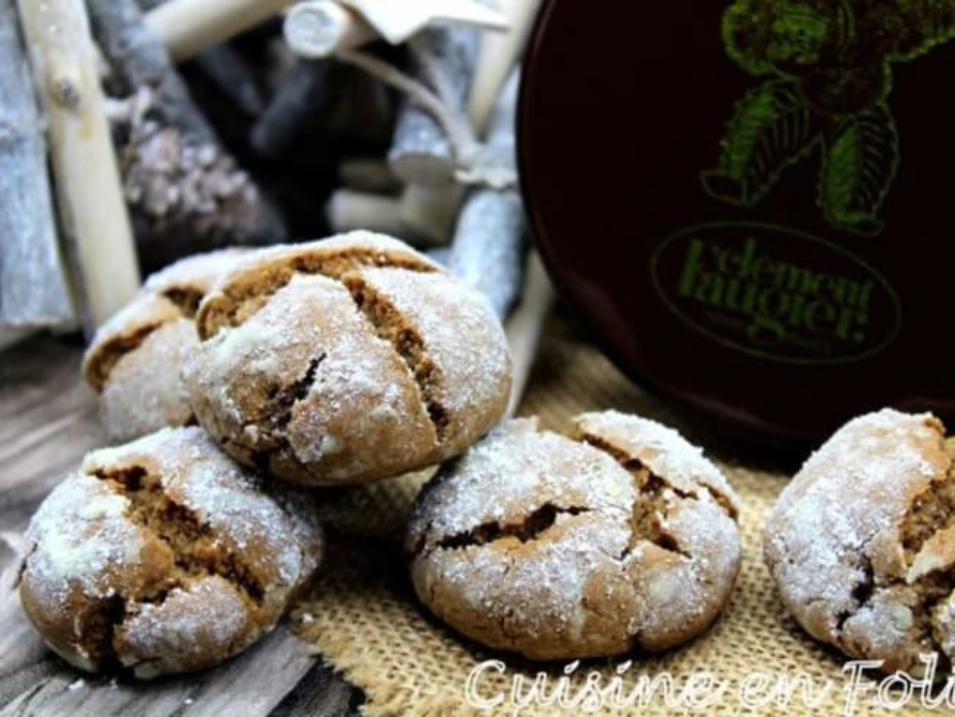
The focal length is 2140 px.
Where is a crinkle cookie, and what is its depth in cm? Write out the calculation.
Location: (576, 538)
Endpoints: (406, 547), (738, 532)
Size in pixels = √((738 − 406)² + (547 − 532)²) = 332 px
Actual size ≈ 4.7 cm
Distance = focal length × actual size ÷ size in pixels = 2140 × 4.7 ÷ 332 = 30.3 cm
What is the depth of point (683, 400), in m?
0.364
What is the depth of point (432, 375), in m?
0.303
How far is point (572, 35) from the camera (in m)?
0.355
